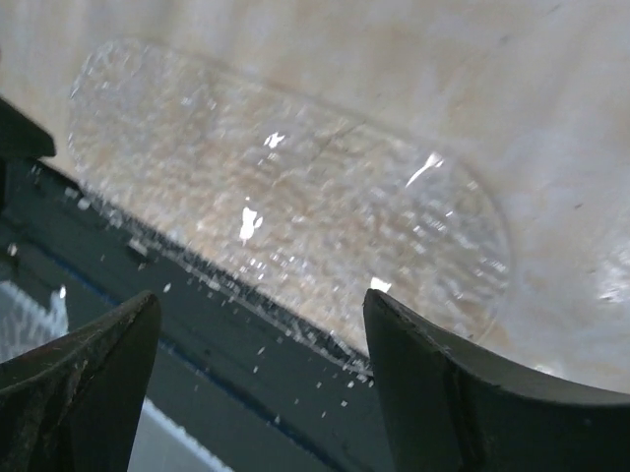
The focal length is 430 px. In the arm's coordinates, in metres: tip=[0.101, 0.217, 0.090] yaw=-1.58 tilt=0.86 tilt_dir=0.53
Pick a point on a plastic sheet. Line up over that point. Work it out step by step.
Plastic sheet: at (323, 206)
Where the gripper would land: (345, 257)
Offset right in the image ~ -0.012 m
Offset up in the image ~ 0.025 m
Image right, in the arm's axes = (cos(yaw), sin(yaw)) = (cos(-1.58), sin(-1.58)) = (-0.009, -1.000)
Image up, in the arm's axes = (-sin(yaw), cos(yaw)) = (1.000, -0.009)
Move = offset right * image right + offset up * image up = -0.012 * (-0.009, -1.000) + 0.025 * (1.000, -0.009) = (0.025, 0.012) m
New position = tip + move = (0.101, 0.217) + (0.025, 0.012) = (0.126, 0.229) m
Length of the move = sqrt(0.025**2 + 0.012**2) = 0.028 m
Lined up before the move (within 0.02 m)? 0.028 >= 0.02, so no
